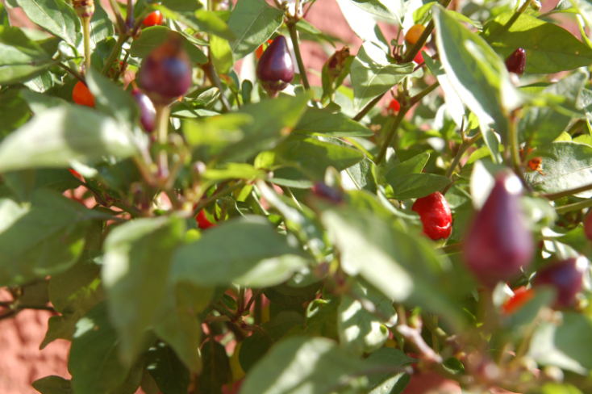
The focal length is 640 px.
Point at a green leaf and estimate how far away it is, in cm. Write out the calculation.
Position in the image: (138, 274)
Edge pixels: (123, 358), (151, 220)
Apparent size = √((151 − 123)² + (358 − 220)²) = 141 px
Actual size ≈ 3.0 cm
Depth = focal length × actual size ÷ apparent size = 640 × 3.0 ÷ 141 = 13.6 cm
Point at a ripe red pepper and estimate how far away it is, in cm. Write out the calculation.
Position in the image: (435, 215)
Edge pixels: (427, 195), (444, 237)
Apparent size = √((444 − 427)² + (237 − 195)²) = 45 px
Actual size ≈ 1.6 cm
Depth = focal length × actual size ÷ apparent size = 640 × 1.6 ÷ 45 = 22.8 cm
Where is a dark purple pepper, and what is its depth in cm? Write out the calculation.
Position in the image: (499, 236)
Edge pixels: (490, 287), (509, 175)
Apparent size = √((509 − 490)² + (287 − 175)²) = 114 px
Actual size ≈ 2.2 cm
Depth = focal length × actual size ÷ apparent size = 640 × 2.2 ÷ 114 = 12.4 cm
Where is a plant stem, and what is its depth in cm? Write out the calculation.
Position in the image: (298, 53)
Edge pixels: (290, 21), (306, 89)
Apparent size = √((306 − 290)² + (89 − 21)²) = 70 px
Actual size ≈ 2.7 cm
Depth = focal length × actual size ÷ apparent size = 640 × 2.7 ÷ 70 = 24.7 cm
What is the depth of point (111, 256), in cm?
13.6
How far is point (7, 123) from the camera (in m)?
0.18
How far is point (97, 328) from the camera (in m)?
0.18
